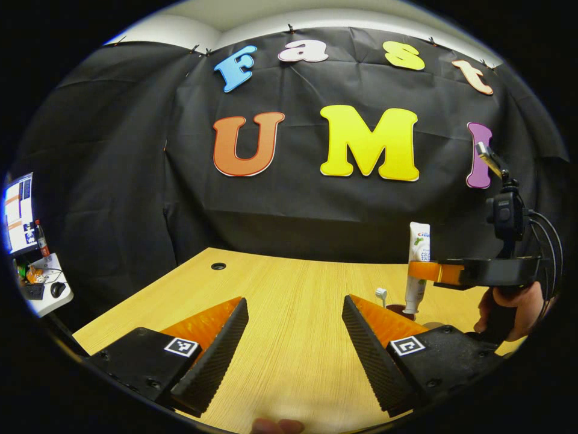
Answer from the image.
pixel (367, 329) or pixel (389, 95) farther away - pixel (389, 95)
pixel (412, 340) distance from lens - 6.1 centimeters
depth to pixel (359, 91) - 53.2 centimeters
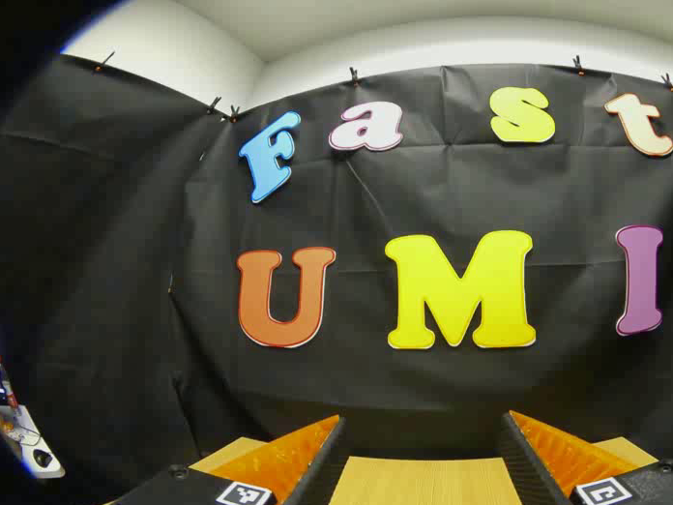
pixel (642, 198) or pixel (553, 82) farther away - pixel (553, 82)
pixel (436, 204) distance from lens - 71.6 centimeters
depth to pixel (345, 109) - 93.3 centimeters
